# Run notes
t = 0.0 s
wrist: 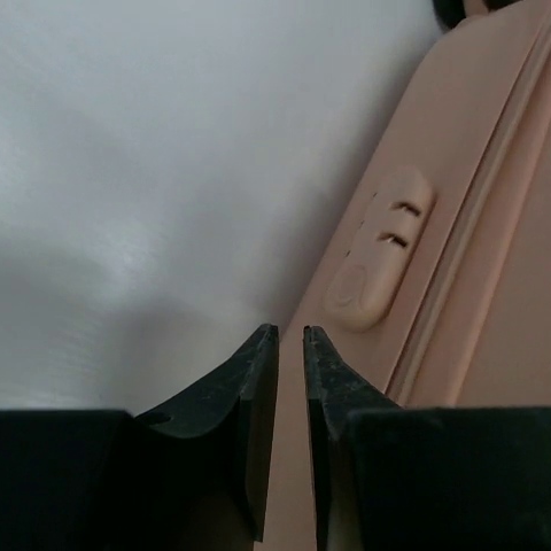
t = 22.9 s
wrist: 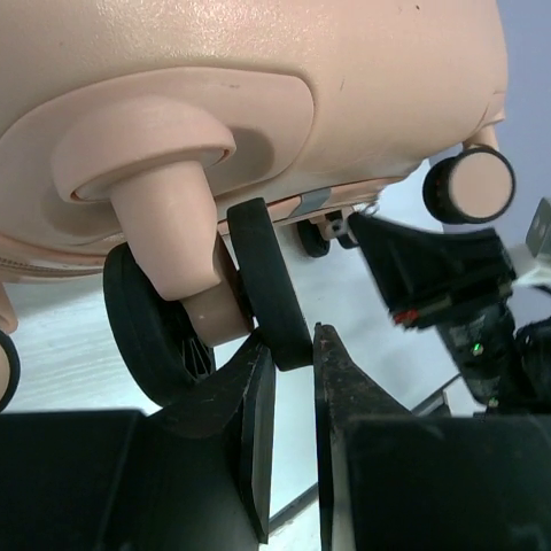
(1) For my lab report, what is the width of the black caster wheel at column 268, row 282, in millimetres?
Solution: 13 mm
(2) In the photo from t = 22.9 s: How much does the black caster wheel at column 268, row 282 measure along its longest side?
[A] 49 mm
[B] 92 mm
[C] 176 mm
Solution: [A]
